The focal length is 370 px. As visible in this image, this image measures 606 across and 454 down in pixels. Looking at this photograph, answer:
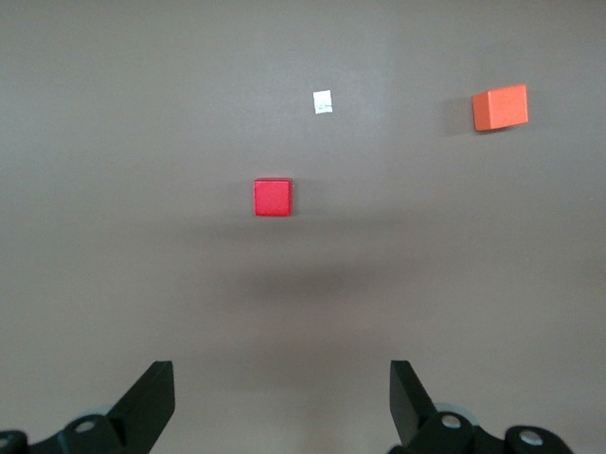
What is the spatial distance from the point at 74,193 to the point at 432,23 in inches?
22.48

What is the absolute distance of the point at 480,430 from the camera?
0.348 ft

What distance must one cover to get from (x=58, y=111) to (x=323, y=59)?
1.271 ft

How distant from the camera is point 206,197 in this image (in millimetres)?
549

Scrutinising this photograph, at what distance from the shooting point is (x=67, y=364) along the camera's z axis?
2.004ft

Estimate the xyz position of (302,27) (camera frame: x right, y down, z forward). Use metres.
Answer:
(-0.005, -0.278, 0.498)

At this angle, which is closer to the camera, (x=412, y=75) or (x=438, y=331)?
(x=412, y=75)

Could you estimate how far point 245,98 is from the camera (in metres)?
0.518

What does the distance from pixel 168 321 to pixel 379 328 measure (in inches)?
13.45

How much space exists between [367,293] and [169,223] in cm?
32.5

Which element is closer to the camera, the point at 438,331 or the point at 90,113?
the point at 90,113

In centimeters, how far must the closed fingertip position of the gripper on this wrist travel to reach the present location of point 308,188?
40.1

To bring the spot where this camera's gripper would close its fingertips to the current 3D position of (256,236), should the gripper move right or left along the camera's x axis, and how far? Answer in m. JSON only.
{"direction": "left", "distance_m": 0.066}

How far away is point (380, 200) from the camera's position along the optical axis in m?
0.547

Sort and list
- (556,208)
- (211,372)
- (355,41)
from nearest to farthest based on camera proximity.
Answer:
(355,41), (556,208), (211,372)

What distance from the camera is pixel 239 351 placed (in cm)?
60.2

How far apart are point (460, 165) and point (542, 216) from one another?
15.0cm

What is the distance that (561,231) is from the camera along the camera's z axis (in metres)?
0.554

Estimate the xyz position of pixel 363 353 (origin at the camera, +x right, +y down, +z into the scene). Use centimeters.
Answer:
(9.4, 20.0, 60.0)

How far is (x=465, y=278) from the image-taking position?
0.571 meters

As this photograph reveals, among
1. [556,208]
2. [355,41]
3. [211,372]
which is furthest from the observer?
[211,372]

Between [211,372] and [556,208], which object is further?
[211,372]

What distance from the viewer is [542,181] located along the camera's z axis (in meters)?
0.538

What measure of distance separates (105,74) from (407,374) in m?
0.566

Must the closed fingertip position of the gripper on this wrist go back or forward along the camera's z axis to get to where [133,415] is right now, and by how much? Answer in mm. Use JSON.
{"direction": "back", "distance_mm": 48}

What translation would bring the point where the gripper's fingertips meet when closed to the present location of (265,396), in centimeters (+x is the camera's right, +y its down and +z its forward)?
(-5.8, 21.9, 45.5)

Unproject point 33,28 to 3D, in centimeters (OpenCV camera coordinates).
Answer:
(-37.4, -27.8, 50.2)
